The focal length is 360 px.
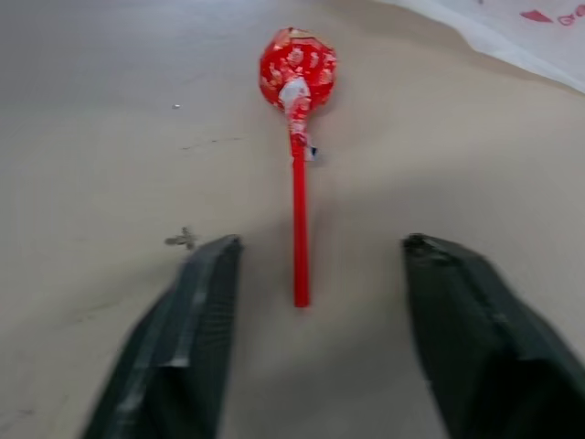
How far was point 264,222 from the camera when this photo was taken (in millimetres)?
106

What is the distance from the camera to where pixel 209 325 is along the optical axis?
0.235ft

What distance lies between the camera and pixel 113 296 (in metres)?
0.095

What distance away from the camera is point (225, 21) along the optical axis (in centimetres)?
15.1

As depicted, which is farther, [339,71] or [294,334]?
[339,71]

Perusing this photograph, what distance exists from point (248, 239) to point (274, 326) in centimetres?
2.6

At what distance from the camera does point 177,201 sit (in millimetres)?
110

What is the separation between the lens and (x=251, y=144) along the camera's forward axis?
0.120 m

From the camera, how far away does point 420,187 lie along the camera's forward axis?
113 millimetres

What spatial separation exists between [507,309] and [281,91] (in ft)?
0.291

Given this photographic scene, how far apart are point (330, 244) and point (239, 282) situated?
0.091 ft

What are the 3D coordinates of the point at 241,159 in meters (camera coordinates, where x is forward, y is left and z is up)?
(0.117, 0.015, 0.019)

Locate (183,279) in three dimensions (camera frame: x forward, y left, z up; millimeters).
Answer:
(77, 22, -13)

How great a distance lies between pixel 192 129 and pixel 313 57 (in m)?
0.047

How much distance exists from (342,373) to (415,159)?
71mm

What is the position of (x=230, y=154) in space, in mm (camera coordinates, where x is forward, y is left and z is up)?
(118, 18, 21)

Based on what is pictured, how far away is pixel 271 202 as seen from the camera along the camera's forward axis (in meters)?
0.110

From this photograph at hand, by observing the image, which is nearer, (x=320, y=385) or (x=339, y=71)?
(x=320, y=385)

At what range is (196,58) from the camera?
140 millimetres
